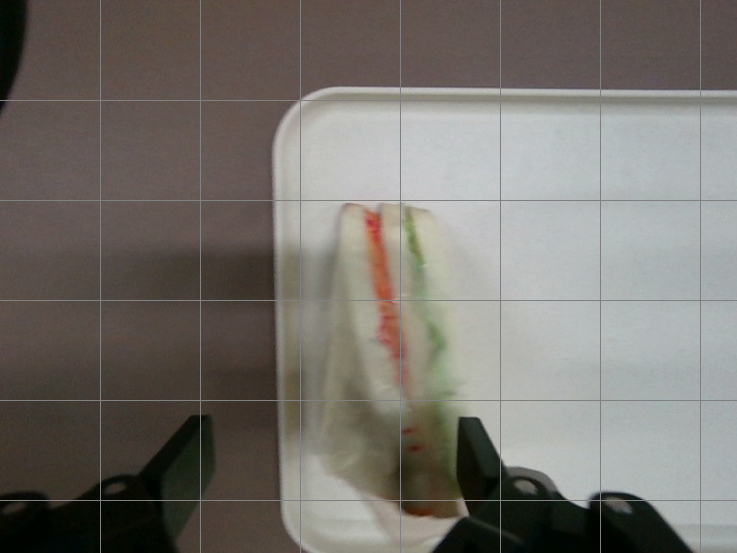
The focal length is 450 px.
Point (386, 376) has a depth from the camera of 17.8 centimeters.
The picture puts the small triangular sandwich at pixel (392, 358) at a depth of 18.3 centimeters.
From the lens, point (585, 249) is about 24.6 centimeters away.
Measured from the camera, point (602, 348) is 25.4 centimeters away.
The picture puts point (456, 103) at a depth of 23.6 centimeters.
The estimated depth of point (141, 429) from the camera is 26.8 centimeters.
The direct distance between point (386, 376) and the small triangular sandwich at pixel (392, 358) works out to 0.8 centimeters.
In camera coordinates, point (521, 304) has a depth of 25.1 centimeters.
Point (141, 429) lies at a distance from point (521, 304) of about 23.6 centimeters.
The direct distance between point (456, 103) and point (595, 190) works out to 8.9 centimeters.
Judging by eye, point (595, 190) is 24.2 centimeters from the camera.
